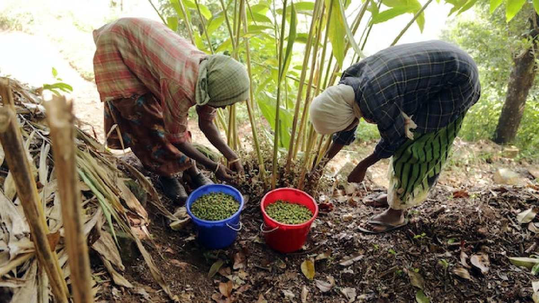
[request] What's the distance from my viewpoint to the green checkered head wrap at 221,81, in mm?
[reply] 1692mm
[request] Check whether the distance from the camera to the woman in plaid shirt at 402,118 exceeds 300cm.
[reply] No
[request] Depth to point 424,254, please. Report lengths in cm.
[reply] 197.2cm
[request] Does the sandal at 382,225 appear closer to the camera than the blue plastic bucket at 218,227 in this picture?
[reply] No
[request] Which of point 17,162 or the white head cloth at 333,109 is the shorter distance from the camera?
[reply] Point 17,162
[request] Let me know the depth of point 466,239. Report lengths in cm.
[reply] 201.8cm
